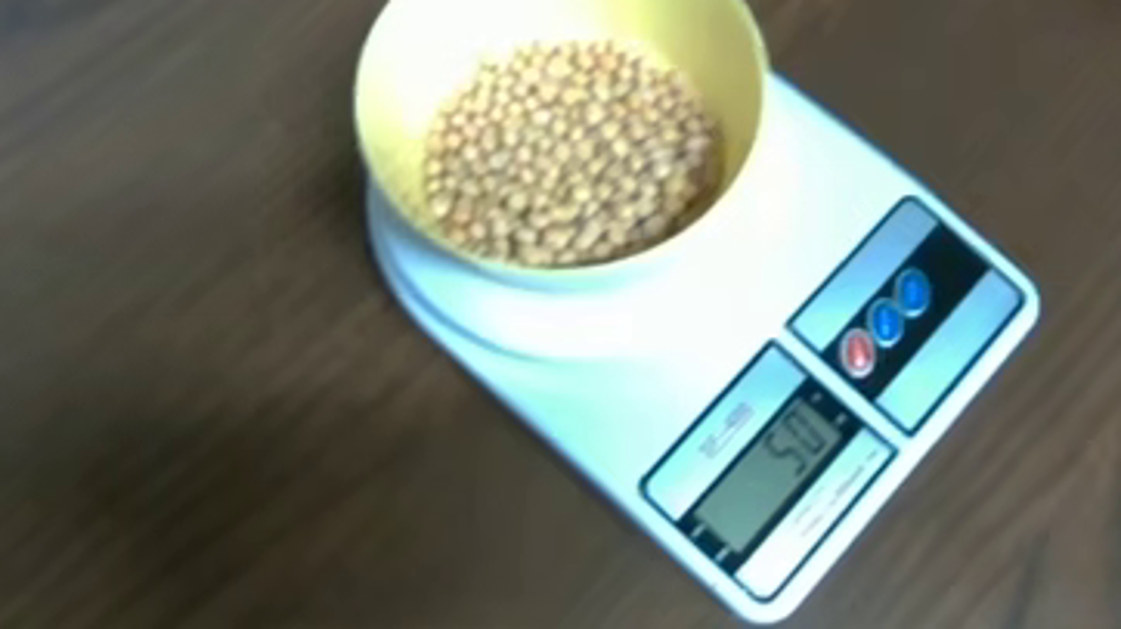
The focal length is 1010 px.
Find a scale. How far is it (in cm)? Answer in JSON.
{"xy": [846, 407], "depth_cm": 32.6}
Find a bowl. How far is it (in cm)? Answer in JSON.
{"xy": [555, 103], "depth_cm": 32.7}
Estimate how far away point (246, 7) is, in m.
0.396
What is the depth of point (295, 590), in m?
0.325
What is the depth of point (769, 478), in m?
0.318
